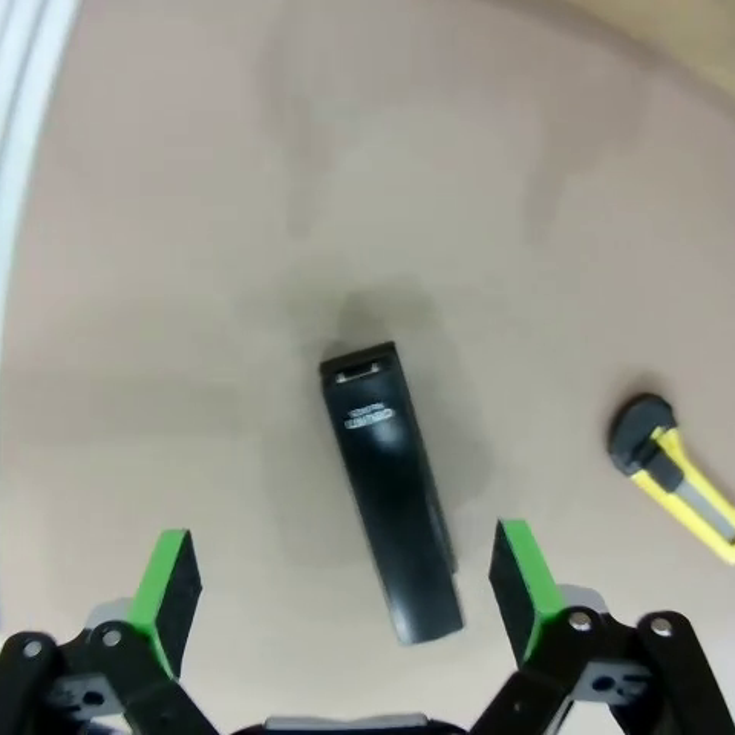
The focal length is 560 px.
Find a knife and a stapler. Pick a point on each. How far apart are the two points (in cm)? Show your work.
Knife: at (685, 478), depth: about 23.7 cm
Stapler: at (392, 492), depth: about 20.0 cm
Offset across the image: about 15.4 cm
Depth offset = 23.7 - 20.0 = 3.7 cm
Total distance = sqrt(offset across the image^2 + depth offset^2) = sqrt(15.4^2 + 3.7^2) = 15.8 cm
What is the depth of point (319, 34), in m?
0.19
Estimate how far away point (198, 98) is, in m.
0.20
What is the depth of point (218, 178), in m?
0.21
